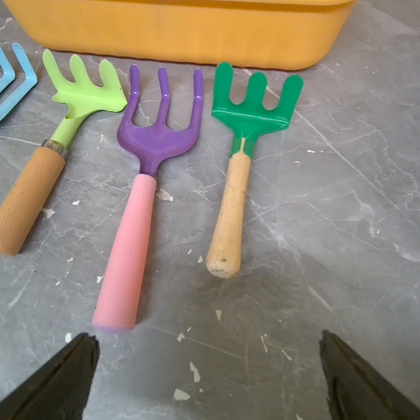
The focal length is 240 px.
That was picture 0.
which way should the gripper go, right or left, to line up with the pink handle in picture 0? left
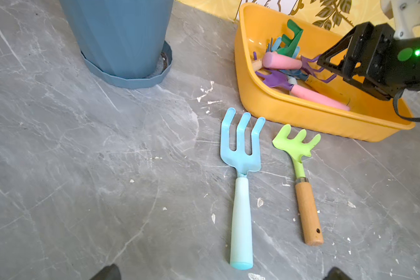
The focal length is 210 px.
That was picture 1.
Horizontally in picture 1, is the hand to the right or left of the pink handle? left
